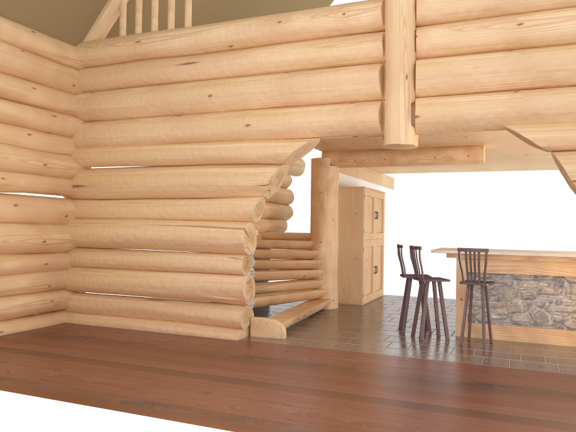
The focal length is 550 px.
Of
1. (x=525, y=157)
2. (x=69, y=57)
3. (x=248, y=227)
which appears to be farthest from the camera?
(x=525, y=157)

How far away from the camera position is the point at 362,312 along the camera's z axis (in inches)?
401

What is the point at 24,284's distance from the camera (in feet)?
26.4

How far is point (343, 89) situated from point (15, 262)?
5164mm

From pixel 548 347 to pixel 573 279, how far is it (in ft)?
3.32

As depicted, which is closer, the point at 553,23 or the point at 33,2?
the point at 553,23

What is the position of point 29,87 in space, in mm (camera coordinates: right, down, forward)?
(-3711, -1846, 7980)

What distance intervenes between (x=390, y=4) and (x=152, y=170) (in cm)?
412

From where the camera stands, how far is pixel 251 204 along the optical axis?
302 inches

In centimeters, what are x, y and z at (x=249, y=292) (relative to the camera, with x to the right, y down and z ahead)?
(-53, 106, 771)

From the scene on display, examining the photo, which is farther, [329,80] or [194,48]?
[194,48]

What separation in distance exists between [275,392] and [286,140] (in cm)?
351

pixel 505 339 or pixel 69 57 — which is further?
pixel 69 57

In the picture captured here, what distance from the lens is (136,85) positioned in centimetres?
859

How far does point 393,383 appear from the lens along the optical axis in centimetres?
559

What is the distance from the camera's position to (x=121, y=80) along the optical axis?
28.2 ft

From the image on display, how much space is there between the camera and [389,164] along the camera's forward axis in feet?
33.8

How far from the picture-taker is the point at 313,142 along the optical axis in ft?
24.3

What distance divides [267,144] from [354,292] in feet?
15.8

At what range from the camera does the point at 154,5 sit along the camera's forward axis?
336 inches

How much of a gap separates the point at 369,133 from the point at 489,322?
3094 millimetres

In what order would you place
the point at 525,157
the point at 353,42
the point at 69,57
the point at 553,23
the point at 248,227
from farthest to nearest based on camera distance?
1. the point at 525,157
2. the point at 69,57
3. the point at 248,227
4. the point at 353,42
5. the point at 553,23

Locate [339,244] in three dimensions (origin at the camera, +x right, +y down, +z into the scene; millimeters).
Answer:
(1058, 593, 11428)
